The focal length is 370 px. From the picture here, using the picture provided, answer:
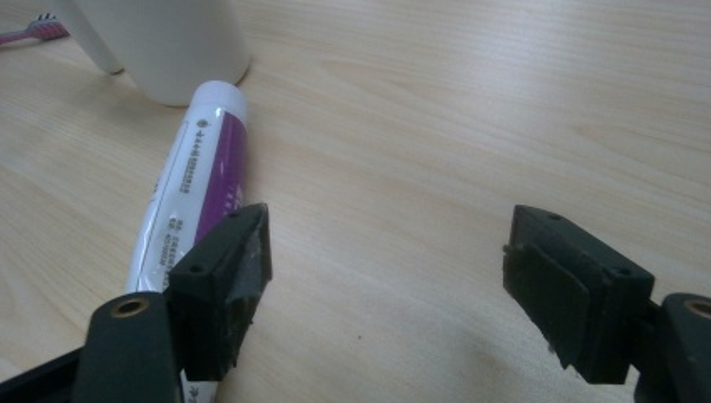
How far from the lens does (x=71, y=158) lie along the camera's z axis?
7.93 inches

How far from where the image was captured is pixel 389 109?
0.193 metres

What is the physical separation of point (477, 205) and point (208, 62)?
16.0cm

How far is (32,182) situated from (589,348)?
25.4 centimetres

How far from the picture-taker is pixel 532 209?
3.49 inches

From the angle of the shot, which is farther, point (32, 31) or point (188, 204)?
point (32, 31)

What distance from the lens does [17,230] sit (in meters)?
0.176

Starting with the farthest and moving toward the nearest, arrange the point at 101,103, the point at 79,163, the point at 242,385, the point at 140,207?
the point at 101,103, the point at 79,163, the point at 140,207, the point at 242,385

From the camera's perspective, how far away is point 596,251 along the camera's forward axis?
0.227 feet

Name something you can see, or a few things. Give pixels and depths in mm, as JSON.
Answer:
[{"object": "toothpaste tube", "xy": [198, 180], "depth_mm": 143}, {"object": "mug", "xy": [180, 46], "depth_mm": 186}]

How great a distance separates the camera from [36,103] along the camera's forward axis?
0.237 metres

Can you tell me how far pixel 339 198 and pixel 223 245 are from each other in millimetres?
92

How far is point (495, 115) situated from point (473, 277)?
8.9 centimetres

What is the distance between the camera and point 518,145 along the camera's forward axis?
0.170m

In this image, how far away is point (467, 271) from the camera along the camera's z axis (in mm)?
138

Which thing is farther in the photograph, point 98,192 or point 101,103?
point 101,103

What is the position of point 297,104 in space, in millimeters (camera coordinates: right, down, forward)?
(-32, -54, 205)

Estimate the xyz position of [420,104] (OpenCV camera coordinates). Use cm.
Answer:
(3.4, -5.1, 19.3)
